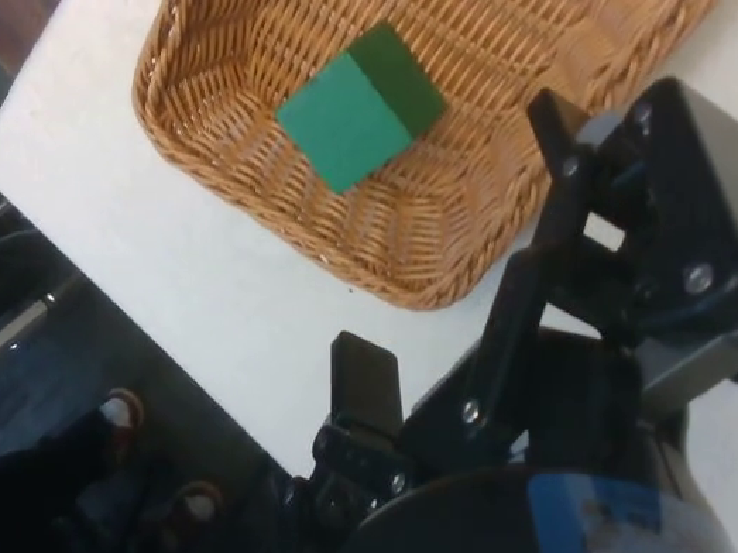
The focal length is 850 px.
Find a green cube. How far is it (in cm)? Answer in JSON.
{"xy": [359, 109], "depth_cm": 37.6}
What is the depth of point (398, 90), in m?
0.382
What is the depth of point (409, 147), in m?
0.434
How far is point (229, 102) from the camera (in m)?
0.451
